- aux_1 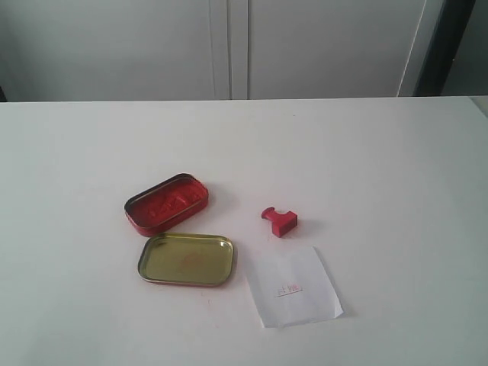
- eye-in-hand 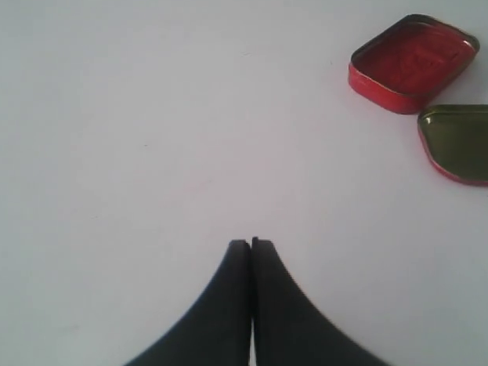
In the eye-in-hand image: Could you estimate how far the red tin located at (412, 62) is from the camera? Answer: 35.7 cm
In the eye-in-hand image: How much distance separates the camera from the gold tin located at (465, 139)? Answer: 31.3 cm
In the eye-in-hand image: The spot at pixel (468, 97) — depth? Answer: 34.2 cm
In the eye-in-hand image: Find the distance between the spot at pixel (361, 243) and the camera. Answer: 26.3 cm
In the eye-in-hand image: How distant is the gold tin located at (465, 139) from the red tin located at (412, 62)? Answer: 9.2 cm
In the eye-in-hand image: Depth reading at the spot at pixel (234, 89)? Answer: 36.3 cm
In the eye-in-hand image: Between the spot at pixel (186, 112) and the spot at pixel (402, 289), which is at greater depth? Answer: The spot at pixel (186, 112)
